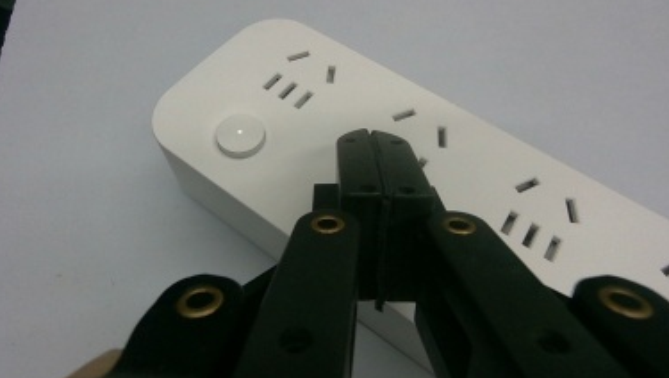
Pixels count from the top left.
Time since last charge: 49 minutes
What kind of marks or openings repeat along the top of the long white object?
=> It has repeating groups of narrow, straight slots set at different angles.
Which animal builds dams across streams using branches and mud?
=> Beavers build dams across streams using branches and mud.
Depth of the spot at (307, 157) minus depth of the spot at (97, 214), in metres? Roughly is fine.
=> Roughly -0.02 m.
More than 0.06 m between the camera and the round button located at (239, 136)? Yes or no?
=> Yes.
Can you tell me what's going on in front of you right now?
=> My black gripper is in front of a white power strip lying on a plain, pale surface. The gripper's jaws are together and hide part of the strip.
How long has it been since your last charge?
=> It has been 49 minutes since my last charge.
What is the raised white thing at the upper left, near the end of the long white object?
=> A round button
